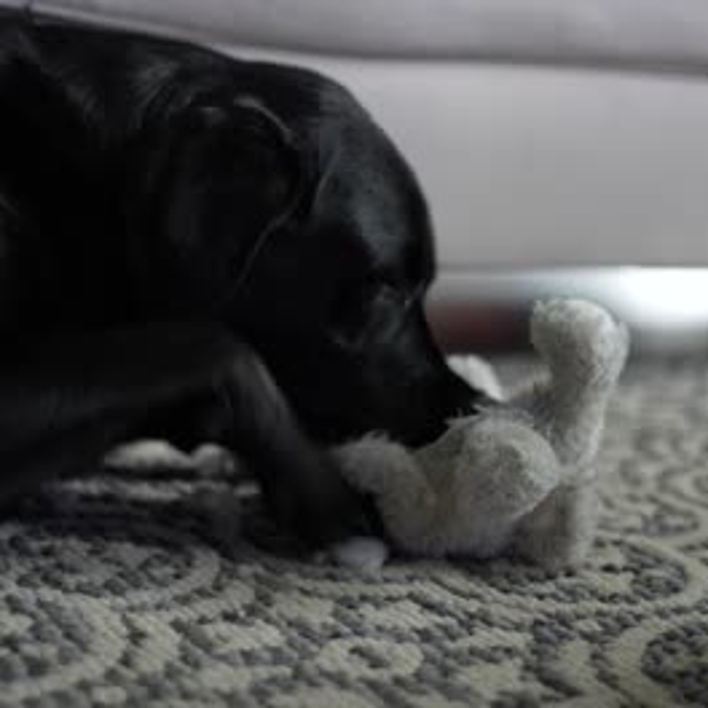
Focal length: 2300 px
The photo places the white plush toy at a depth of 113.6cm.
